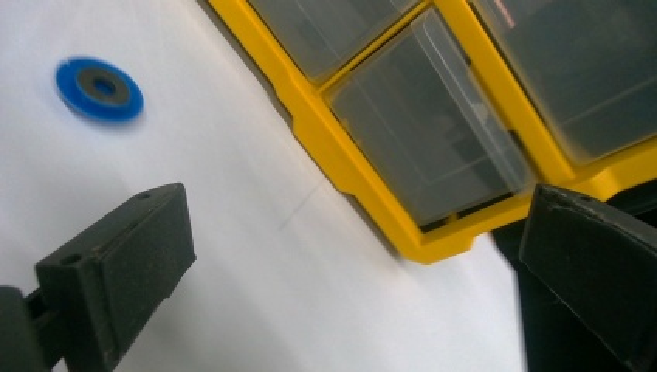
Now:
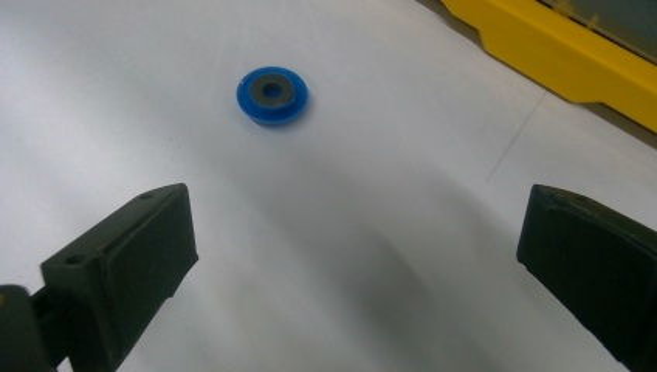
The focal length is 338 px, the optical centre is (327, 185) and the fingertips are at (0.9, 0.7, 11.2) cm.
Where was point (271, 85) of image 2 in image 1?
[104, 81]
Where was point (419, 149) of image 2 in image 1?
[233, 191]
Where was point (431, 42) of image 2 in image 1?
[257, 110]
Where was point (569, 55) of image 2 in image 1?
[344, 157]
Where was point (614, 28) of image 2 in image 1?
[368, 151]
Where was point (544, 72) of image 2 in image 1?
[327, 163]
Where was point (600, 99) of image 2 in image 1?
[354, 194]
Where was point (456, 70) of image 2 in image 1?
[271, 139]
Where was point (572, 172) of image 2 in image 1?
[332, 238]
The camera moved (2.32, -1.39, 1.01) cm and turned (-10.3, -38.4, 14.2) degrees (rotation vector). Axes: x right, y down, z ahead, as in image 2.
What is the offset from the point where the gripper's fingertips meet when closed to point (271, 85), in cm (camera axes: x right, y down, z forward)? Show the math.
Same point in image 1: (104, 81)
Lens distortion: small
Corrected for the turn = (104, 81) rotated by (10.3, 38.4, -14.2) degrees = (328, 61)
Disparity in x = 328 - 271 = 57 px
Pixels from centre = 328 - 327 = 1 px
Depth = (focal length · move right - pixels from centre · move ahead) / disparity = (338 · 2.32 - 1 · 1.01) / 57 = (784.16 - 1.01) / 57 = 783.15 / 57 = 13.7 cm
Right of the camera = (x - centre x) · depth / focal length = (271 - 327) · 13.7 / 338 = -2.3 cm
Down from the camera = (y - centre y) · depth / focal length = (85 - 185) · 13.7 / 338 = -4.1 cm
From the fingertips = (right, down, depth) - fingertips = (-2.3, -4.1, 13.7) - (0.9, 0.7, 11.2) = (-3.2, -4.8, 2.5) cm
Is that point where the fingertips would close? no
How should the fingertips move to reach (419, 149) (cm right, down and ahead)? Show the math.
Same point in image 1: (233, 191)
Lens distortion: small
Corrected for the turn = (233, 191) rotated by (10.3, 38.4, -14.2) degrees = (464, 121)
Disparity in x = 464 - 419 = 45 px
Pixels from centre = 464 - 327 = 137 px
Depth = (focal length · move right - pixels from centre · move ahead) / disparity = (338 · 2.32 - 137 · 1.01) / 45 = (784.16 - 138.37) / 45 = 645.79 / 45 = 14.4 cm
Right of the camera = (x - centre x) · depth / focal length = (419 - 327) · 14.4 / 338 = 3.9 cm
Down from the camera = (y - centre y) · depth / focal length = (149 - 185) · 14.4 / 338 = -1.5 cm
From the fingertips = (right, down, depth) - fingertips = (3.9, -1.5, 14.4) - (0.9, 0.7, 11.2) = (3.0, -2.2, 3.2) cm
Is that point where the fingertips would close? no
